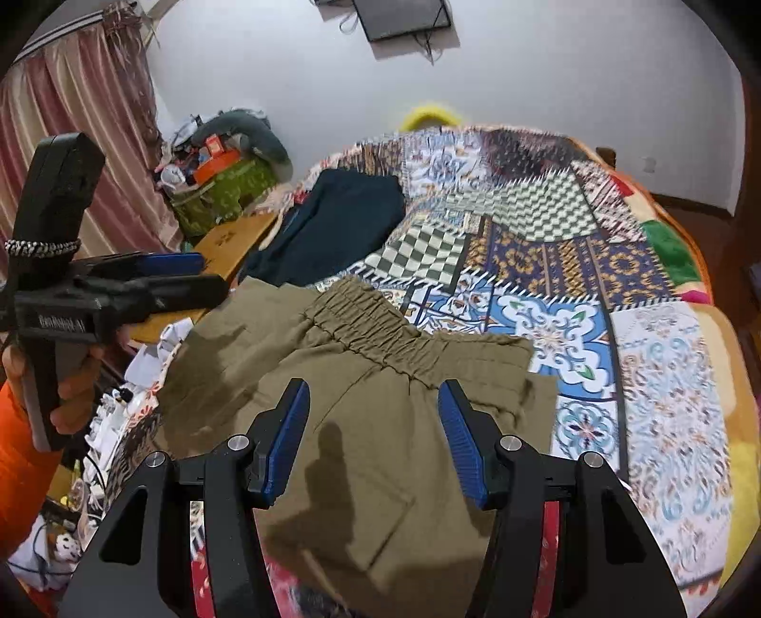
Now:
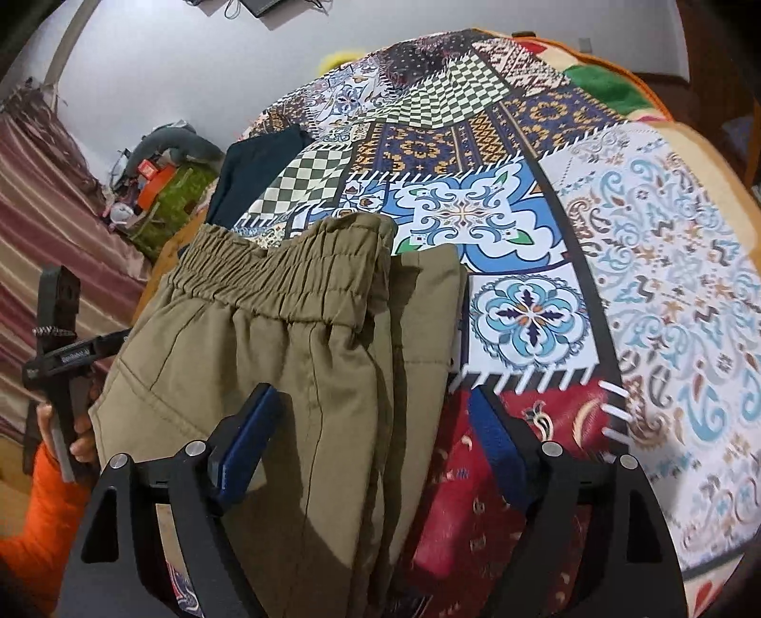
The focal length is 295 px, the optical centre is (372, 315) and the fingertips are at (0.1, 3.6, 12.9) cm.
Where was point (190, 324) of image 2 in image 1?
[362, 381]
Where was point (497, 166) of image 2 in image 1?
[577, 302]
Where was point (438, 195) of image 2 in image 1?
[533, 315]
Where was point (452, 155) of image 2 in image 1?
[542, 276]
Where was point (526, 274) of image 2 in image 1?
[586, 401]
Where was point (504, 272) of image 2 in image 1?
[574, 396]
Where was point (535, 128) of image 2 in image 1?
[612, 277]
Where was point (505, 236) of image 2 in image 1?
[576, 368]
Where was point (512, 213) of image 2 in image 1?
[583, 350]
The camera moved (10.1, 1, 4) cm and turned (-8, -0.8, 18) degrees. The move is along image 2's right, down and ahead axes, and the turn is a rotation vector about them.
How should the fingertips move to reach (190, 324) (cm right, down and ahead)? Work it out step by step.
In image 1: (362, 381)
Lens distortion: too large to triangulate
Estimated depth ~ 13.6 cm
Right of the camera ~ -9.7 cm
Down from the camera ~ 0.5 cm
Offset = (right, down, depth) - fingertips = (-9.7, 0.5, 13.6) - (0.1, 3.6, 12.9) = (-9.8, -3.1, 0.7) cm
Between the fingers? no
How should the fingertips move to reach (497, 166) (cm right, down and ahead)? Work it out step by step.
In image 1: (577, 302)
Lens distortion: too large to triangulate
Estimated depth ~ 22.0 cm
Right of the camera ~ 11.1 cm
Down from the camera ~ -13.2 cm
Offset = (right, down, depth) - fingertips = (11.1, -13.2, 22.0) - (0.1, 3.6, 12.9) = (11.0, -16.8, 9.1) cm
Between the fingers? no
